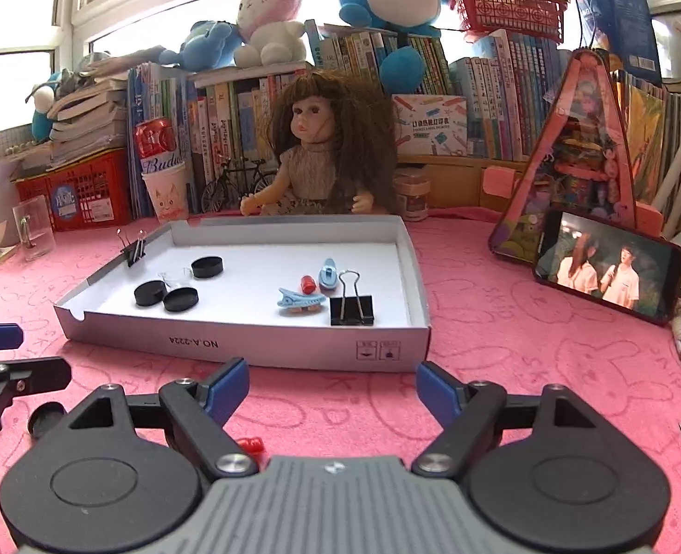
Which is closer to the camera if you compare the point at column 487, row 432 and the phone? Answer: point at column 487, row 432
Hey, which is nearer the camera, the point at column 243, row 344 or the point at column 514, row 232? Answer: point at column 243, row 344
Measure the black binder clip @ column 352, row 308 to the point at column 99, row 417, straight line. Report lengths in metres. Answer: 0.206
